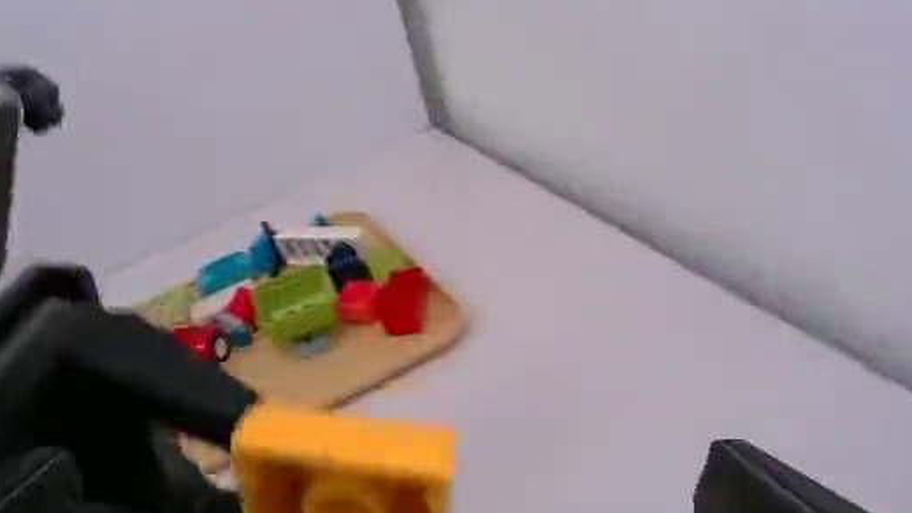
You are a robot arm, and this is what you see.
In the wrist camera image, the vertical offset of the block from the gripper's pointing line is one centimetre down.
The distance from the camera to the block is eleven centimetres.
